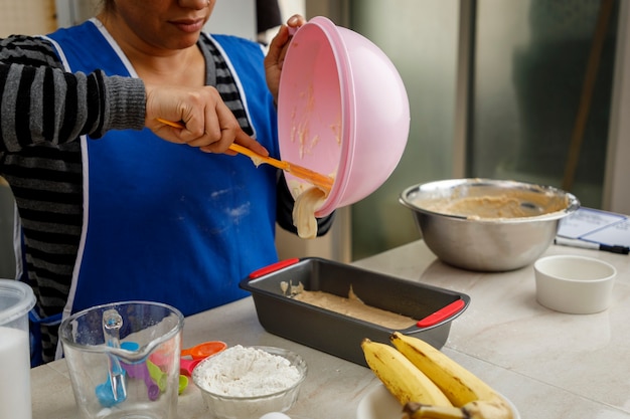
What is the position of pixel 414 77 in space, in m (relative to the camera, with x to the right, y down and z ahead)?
(0.49, -0.65, 3.18)

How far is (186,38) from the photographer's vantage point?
1270 millimetres

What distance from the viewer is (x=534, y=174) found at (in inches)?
110

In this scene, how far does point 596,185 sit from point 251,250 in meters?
1.74

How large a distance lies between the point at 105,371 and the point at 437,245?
0.86 metres

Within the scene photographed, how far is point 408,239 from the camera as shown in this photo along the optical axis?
3.44 meters

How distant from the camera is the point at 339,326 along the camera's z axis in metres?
1.02

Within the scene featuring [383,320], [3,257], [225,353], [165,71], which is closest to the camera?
[225,353]

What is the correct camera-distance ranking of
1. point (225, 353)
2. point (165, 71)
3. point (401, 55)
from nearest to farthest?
point (225, 353) → point (165, 71) → point (401, 55)

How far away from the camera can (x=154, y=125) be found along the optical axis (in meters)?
1.07

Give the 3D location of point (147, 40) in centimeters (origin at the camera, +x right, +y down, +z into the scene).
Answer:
(-34, -34, 131)

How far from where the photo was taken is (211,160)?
140 centimetres

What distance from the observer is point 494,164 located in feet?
9.63

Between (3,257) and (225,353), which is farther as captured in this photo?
(3,257)

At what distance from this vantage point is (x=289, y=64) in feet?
4.17

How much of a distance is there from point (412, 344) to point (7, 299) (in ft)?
1.72

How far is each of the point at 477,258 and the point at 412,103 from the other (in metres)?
1.91

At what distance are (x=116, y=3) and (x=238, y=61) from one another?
0.33 m

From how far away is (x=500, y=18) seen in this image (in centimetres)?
279

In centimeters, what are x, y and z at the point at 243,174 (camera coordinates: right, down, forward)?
(-16, -8, 144)

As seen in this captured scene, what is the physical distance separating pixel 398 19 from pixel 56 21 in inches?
61.8

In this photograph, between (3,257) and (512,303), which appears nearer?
(512,303)
